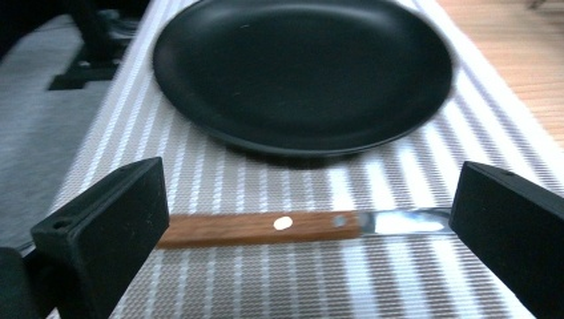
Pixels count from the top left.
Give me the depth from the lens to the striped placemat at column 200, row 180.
16.5 cm
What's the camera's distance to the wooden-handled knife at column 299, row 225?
13.7 cm
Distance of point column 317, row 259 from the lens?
13.8 cm
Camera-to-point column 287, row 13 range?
26.5 cm
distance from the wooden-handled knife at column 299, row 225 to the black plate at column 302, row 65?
13.7 cm
